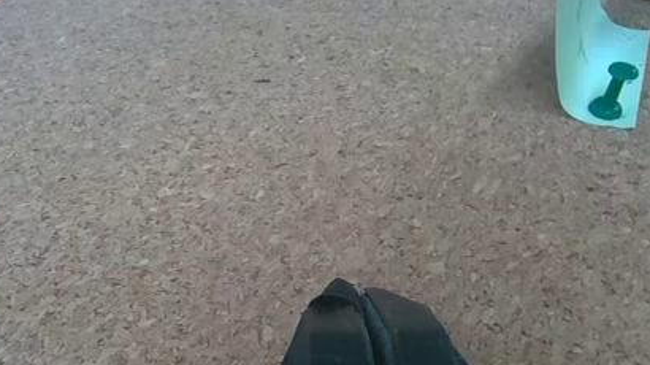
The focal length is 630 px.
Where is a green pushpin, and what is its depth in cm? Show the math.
Pixel: (614, 89)
Endpoints: (601, 118), (628, 64)
Size in the image = sqrt((628 - 601)**2 + (118 - 64)**2) = 60 px
Real size ~ 1.4 cm
Depth = focal length * real size / size in the image = 630 * 1.4 / 60 = 14.7 cm
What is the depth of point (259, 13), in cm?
20.2
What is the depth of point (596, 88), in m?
0.155
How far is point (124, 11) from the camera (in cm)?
20.8
